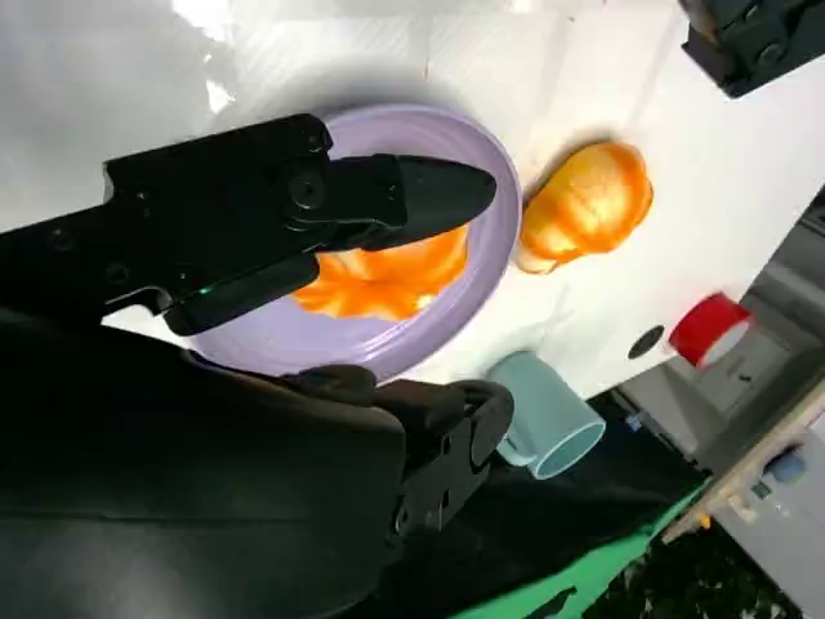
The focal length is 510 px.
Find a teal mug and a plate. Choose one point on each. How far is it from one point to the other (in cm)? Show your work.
Teal mug: pixel (554, 431), depth: about 42.5 cm
Plate: pixel (279, 338), depth: about 29.5 cm
Offset in the image plane: about 21.5 cm
Depth offset = 42.5 - 29.5 = 13.0 cm
Straight-line distance = sqrt(offset in the image plane^2 + depth offset^2) = sqrt(21.5^2 + 13.0^2) = 25.1 cm
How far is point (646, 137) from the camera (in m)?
0.356
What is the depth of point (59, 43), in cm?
16.4
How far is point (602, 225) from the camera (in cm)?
33.4
